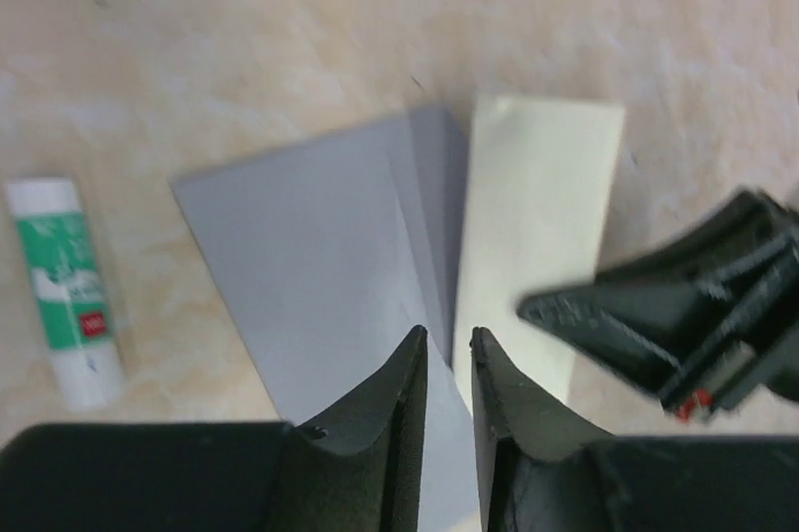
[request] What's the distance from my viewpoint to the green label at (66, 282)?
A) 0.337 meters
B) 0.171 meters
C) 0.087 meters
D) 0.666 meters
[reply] B)
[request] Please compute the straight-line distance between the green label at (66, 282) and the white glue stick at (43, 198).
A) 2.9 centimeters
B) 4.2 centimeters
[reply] A)
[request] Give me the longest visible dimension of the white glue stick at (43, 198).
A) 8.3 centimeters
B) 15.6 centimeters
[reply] A)
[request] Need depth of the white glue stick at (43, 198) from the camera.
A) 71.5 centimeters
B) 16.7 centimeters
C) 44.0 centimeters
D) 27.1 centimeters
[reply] B)
